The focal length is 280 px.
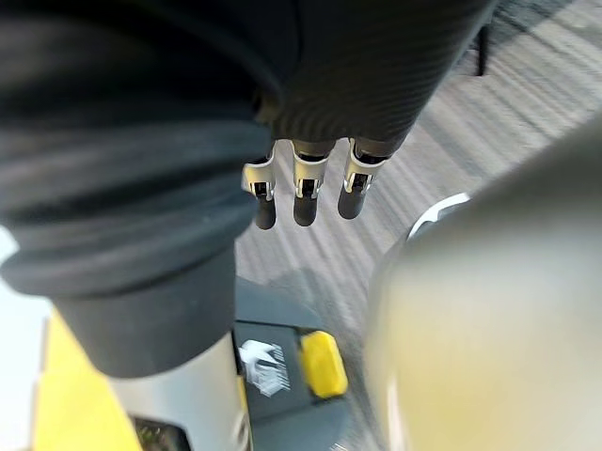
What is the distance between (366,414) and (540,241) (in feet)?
1.87

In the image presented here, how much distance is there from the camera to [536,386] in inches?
4.18

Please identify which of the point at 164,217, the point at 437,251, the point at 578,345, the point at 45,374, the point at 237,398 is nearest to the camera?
the point at 164,217

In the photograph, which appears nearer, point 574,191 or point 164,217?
point 164,217

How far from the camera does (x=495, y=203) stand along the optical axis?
0.12m

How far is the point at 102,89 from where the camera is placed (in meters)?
0.04

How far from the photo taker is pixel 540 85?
560mm

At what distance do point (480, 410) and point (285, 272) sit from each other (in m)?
0.65

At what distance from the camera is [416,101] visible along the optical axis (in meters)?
0.08

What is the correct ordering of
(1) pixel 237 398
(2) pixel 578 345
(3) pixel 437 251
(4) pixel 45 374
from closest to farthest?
(1) pixel 237 398 < (2) pixel 578 345 < (3) pixel 437 251 < (4) pixel 45 374

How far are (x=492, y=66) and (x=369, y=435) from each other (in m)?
0.82

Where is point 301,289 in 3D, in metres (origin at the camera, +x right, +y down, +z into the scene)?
(0.021, 0.135, 0.726)

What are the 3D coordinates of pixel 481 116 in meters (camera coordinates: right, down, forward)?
(0.404, -0.261, 0.609)

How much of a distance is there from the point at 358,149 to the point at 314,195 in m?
0.05

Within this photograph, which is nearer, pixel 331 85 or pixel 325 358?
pixel 331 85

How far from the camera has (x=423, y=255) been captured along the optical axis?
15.2cm

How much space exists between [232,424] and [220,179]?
0.06 meters

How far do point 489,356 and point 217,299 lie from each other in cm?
12.0

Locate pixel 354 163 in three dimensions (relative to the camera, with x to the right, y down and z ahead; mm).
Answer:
(29, -34, 133)

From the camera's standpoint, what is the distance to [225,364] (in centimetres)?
6.9

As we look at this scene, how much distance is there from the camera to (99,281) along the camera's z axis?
5.0cm

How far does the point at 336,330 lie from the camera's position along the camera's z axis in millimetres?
647

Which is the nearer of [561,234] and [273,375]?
[561,234]
